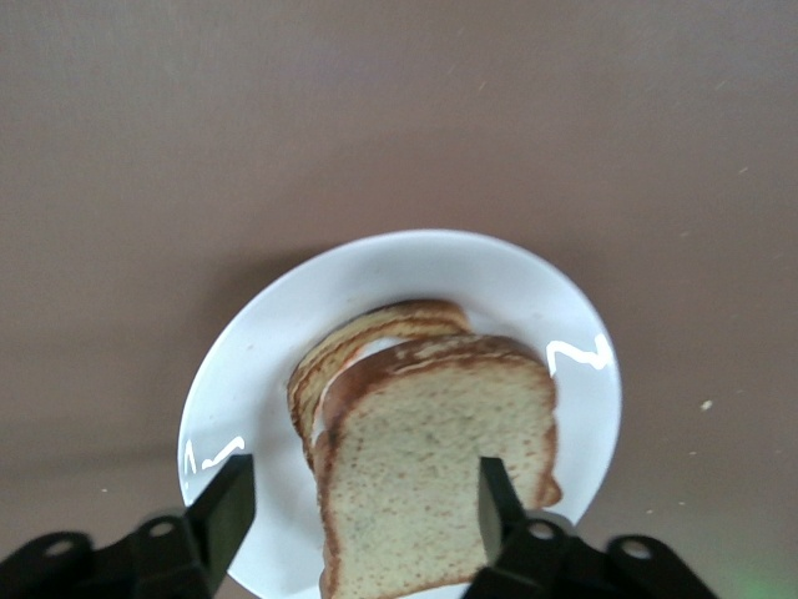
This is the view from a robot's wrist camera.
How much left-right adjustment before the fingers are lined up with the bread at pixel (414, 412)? Right by 1.6 cm
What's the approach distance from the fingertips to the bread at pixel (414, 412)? Roughly 2.5 cm
